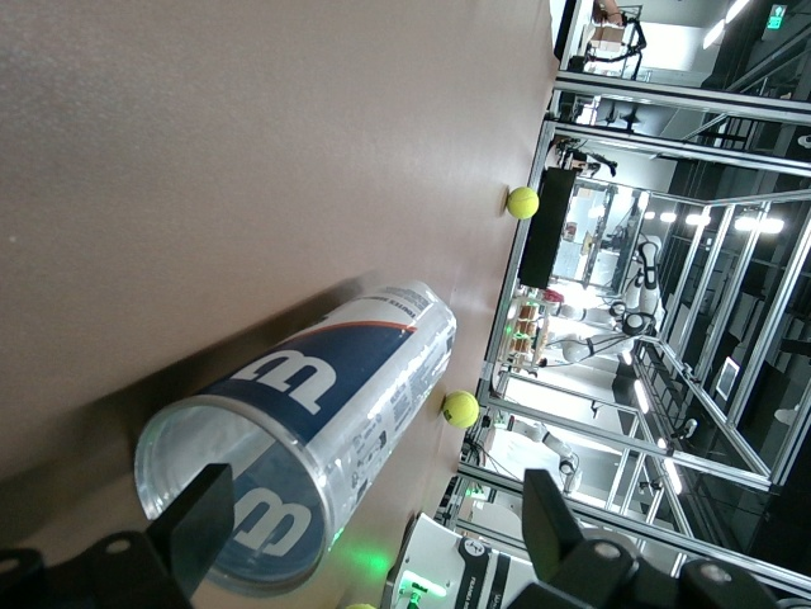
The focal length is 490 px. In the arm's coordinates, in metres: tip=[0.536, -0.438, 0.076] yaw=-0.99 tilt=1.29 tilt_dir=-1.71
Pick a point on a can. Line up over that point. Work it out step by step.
Can: at (306, 421)
Spot straight below the gripper: (337, 481)
Error right in the picture ≈ 0.009 m (as if seen from straight overhead; perspective puts the point's pixel left of the landing spot)
Error up in the picture ≈ 0.016 m
Picture right, in the arm's axes = (cos(yaw), sin(yaw)) = (cos(-0.99), sin(-0.99)) = (0.549, -0.836)
Picture up, in the arm's axes = (-sin(yaw), cos(yaw)) = (0.836, 0.549)
Move = error right · picture right + error up · picture up = 0.009 · (0.549, -0.836) + 0.016 · (0.836, 0.549) = (0.018, 0.001) m
New position = tip + move = (0.536, -0.438) + (0.018, 0.001) = (0.554, -0.437) m
Distance to move = √(0.018² + 0.001²) = 0.018 m
Lined up before moving (within 0.02 m)? 0.018 < 0.02, so yes
